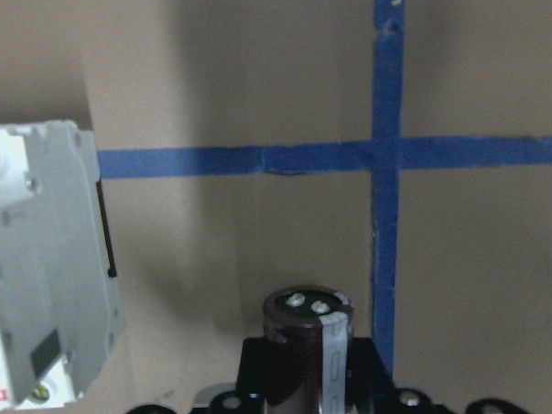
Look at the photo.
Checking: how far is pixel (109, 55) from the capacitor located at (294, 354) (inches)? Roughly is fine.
5in

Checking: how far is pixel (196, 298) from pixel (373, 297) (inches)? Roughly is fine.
3in

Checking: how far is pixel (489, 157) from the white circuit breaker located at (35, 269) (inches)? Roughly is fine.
6in

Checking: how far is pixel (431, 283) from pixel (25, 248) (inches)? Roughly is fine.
5in

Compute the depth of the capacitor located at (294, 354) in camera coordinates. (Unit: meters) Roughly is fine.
0.13m

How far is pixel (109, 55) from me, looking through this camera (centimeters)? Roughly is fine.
14cm

